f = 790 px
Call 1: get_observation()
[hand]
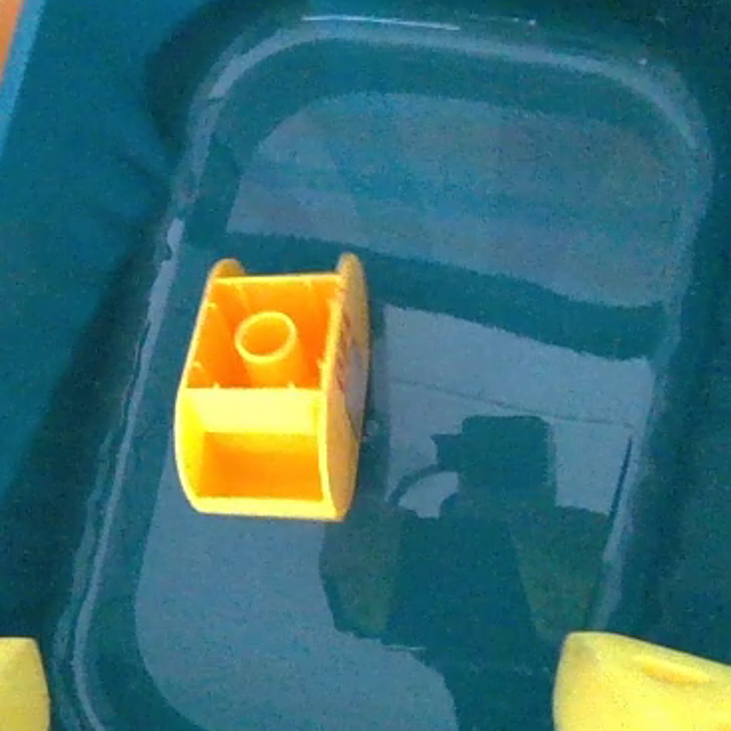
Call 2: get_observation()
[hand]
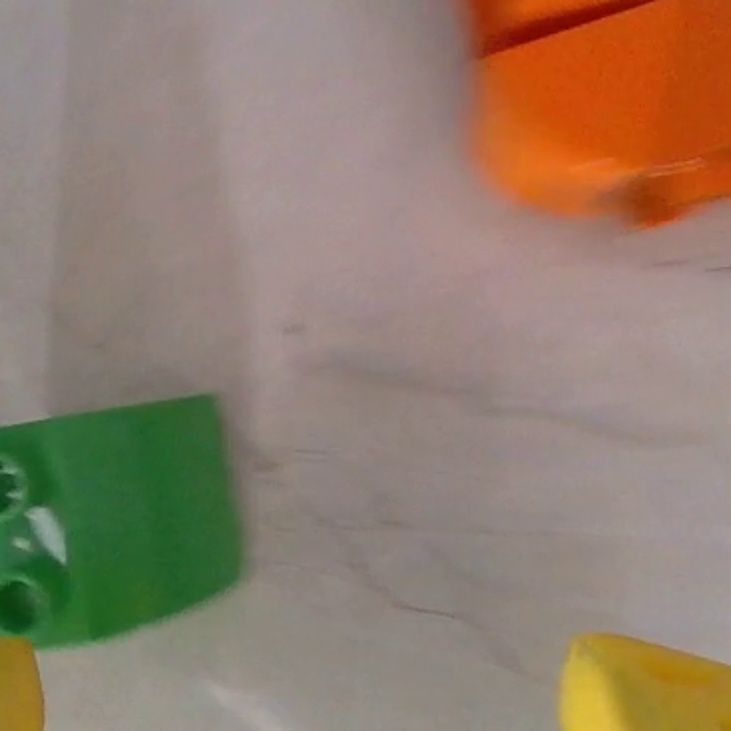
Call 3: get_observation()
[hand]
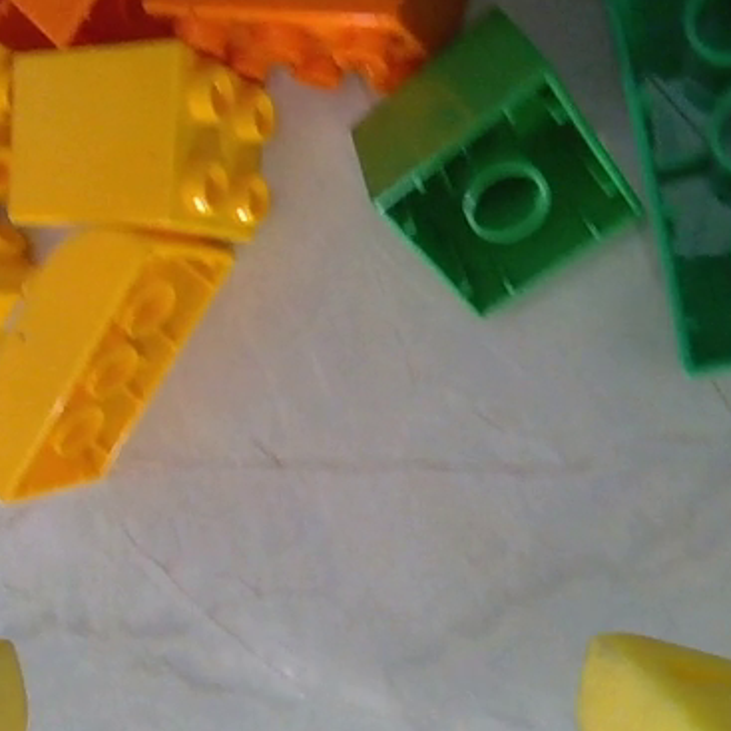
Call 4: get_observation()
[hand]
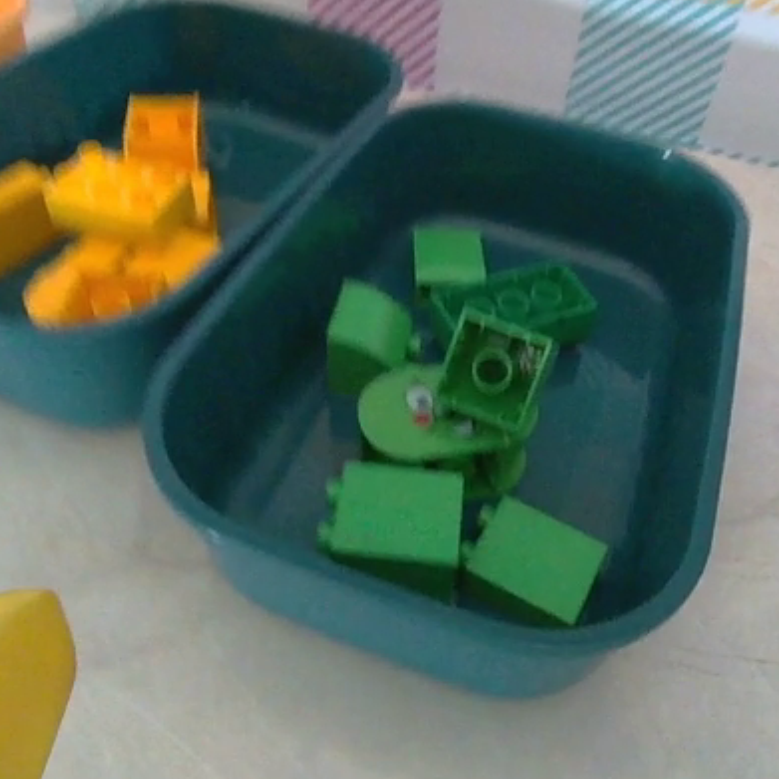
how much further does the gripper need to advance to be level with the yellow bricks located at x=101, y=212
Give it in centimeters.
I'd say 22.6 cm.
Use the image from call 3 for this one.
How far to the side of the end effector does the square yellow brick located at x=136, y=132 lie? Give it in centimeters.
2.8 cm to the left, more or less.
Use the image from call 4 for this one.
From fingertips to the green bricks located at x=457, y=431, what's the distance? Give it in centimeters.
The fingertips are 17.2 cm from the green bricks located at x=457, y=431.
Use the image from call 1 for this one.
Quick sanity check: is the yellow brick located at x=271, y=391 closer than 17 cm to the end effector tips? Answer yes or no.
Yes.
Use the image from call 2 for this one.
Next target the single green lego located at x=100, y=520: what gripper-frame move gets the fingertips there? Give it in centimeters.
I'd say 2.7 cm to the left, 0.7 cm up and 2.1 cm forward.
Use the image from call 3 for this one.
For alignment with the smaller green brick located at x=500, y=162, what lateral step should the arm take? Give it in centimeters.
Looks like 3.1 cm to the right.
